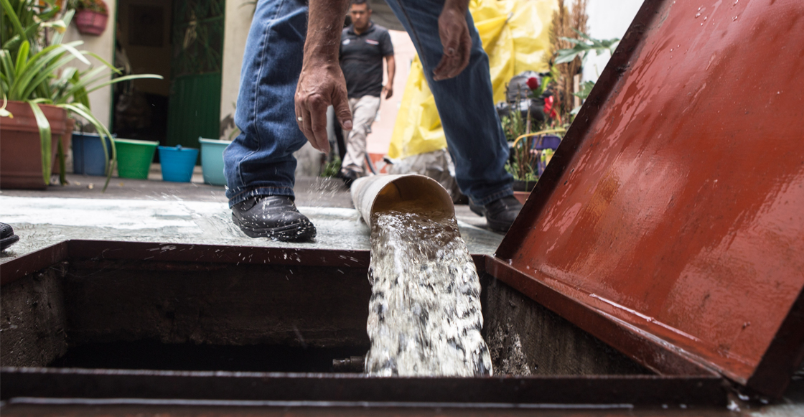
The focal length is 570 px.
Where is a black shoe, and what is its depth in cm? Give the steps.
Location: (273, 219)
Endpoints: (232, 209), (314, 229)
Apparent span = sqrt((314 - 232)^2 + (229 - 209)^2) = 84 px
True span: about 16.8 cm
Depth = focal length * true span / apparent span = 570 * 16.8 / 84 = 114.0 cm
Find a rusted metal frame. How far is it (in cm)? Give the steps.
Location: (181, 256)
Endpoints: (4, 264), (482, 256)
Apparent span = sqrt((482 - 4)^2 + (264 - 256)^2) = 478 px
True span: about 82.0 cm
Depth = focal length * true span / apparent span = 570 * 82.0 / 478 = 97.8 cm
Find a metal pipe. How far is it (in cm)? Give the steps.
Location: (400, 194)
Endpoints: (352, 193), (451, 197)
Apparent span = sqrt((451 - 352)^2 + (197 - 193)^2) = 99 px
True span: about 21.7 cm
Depth = focal length * true span / apparent span = 570 * 21.7 / 99 = 124.9 cm
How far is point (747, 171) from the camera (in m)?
0.650
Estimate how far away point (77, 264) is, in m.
0.981
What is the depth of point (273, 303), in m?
1.098
